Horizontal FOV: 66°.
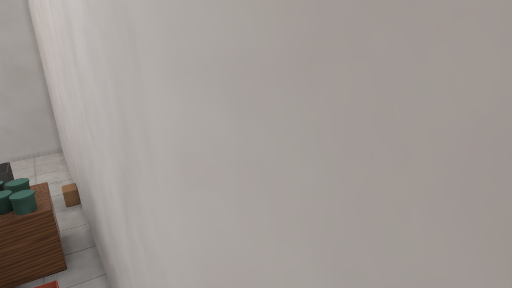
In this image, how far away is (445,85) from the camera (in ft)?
0.369

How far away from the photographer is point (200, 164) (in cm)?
31.5

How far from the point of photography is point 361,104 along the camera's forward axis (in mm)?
143

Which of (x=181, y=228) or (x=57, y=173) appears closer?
(x=181, y=228)

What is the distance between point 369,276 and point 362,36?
0.095 m

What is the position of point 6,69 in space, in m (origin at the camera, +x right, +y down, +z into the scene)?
(-2.184, -0.652, 3.422)

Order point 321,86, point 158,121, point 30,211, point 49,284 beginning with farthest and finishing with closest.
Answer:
point 30,211 → point 49,284 → point 158,121 → point 321,86

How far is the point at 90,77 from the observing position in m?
0.796

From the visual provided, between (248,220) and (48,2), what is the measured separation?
1.403 meters

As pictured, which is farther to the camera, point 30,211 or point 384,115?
point 30,211

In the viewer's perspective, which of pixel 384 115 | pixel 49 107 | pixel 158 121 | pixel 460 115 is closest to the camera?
pixel 460 115

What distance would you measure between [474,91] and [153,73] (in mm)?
321

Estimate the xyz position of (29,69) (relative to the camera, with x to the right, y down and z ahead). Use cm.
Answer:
(-203.2, -66.8, 350.8)

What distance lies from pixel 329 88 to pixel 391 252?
0.067 metres

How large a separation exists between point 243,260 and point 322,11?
0.616ft

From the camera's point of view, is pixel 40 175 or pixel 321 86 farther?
pixel 40 175

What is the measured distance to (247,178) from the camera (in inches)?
9.57

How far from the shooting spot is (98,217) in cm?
145.0

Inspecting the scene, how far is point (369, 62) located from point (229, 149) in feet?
0.454

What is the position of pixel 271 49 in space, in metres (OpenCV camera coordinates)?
(0.007, -0.045, 0.188)

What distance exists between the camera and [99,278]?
174.8 centimetres

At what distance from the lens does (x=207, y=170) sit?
0.996 ft

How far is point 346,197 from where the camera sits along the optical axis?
6.40 inches
